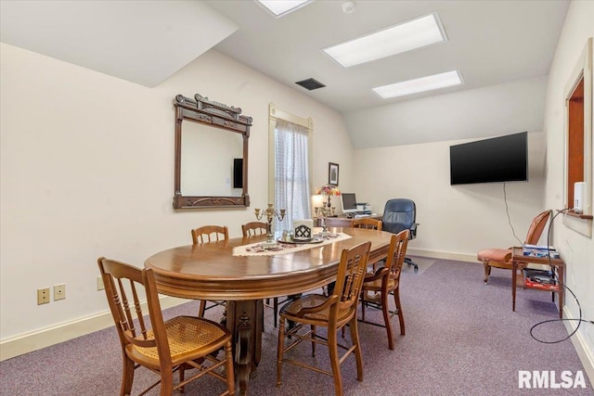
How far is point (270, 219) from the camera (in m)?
2.172
